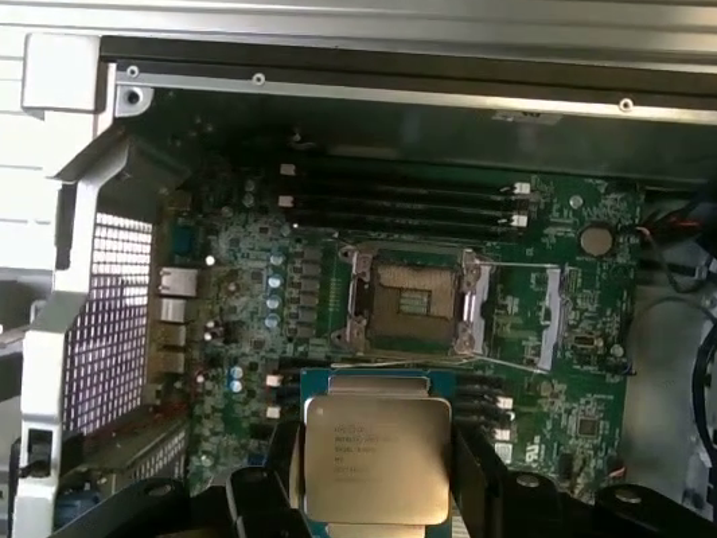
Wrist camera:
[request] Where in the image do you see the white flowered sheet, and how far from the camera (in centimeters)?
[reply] White flowered sheet not visible.
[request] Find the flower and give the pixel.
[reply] No flower visible.
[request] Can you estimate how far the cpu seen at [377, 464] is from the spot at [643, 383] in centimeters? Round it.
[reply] 29cm.
